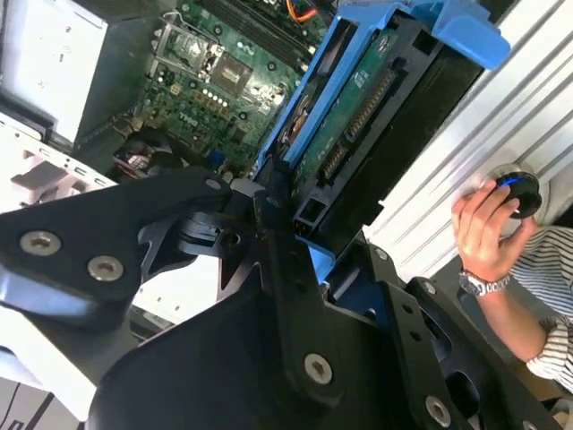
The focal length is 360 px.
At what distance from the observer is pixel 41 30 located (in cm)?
30.4

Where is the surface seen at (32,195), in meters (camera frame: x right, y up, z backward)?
(-0.305, 0.020, -0.424)

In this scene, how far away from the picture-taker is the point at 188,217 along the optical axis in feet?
0.34

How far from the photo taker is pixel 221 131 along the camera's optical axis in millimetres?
488

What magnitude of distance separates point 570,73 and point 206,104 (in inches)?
17.76

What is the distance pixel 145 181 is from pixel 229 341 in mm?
52

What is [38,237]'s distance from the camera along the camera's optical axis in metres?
0.07

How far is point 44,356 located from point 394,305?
0.264 ft

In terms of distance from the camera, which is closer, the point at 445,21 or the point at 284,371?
the point at 284,371

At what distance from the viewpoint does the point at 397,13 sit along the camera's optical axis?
109mm

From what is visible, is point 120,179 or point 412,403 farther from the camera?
point 120,179

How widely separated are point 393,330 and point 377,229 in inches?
19.77

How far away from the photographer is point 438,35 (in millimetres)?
91

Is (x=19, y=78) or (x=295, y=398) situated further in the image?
(x=19, y=78)

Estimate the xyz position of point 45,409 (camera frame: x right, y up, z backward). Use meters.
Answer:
(-0.778, -0.640, -1.137)

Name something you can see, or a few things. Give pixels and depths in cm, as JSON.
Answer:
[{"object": "round black knob", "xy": [519, 190], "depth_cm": 46.5}]

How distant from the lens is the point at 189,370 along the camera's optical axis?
0.206ft

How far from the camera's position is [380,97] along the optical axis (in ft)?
0.35
